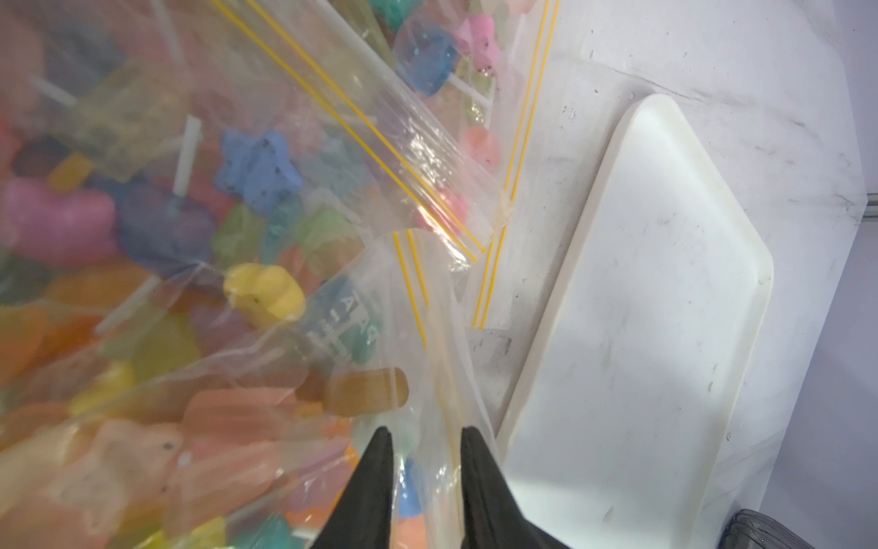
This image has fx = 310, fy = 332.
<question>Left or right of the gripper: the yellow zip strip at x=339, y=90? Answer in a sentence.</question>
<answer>To center on the yellow zip strip at x=339, y=90, the arm must translate left.</answer>
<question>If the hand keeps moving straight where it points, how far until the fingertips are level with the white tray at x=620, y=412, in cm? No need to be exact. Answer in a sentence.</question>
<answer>Moving straight along its axis, the tool tip reaches the level of the white tray at x=620, y=412 after 9cm.</answer>
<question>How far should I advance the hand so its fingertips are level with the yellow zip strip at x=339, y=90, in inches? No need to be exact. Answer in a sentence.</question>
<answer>For the fingertips to be even with the yellow zip strip at x=339, y=90, the arm must advance 2in.</answer>
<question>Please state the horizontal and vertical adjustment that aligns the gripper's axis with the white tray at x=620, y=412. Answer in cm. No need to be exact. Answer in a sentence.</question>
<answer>The alignment correction needed for the white tray at x=620, y=412 in the gripper's own frame is 13cm right and 10cm down.</answer>
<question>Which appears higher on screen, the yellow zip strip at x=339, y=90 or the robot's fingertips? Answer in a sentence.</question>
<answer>In the picture, the yellow zip strip at x=339, y=90 appears higher than the robot's fingertips.</answer>
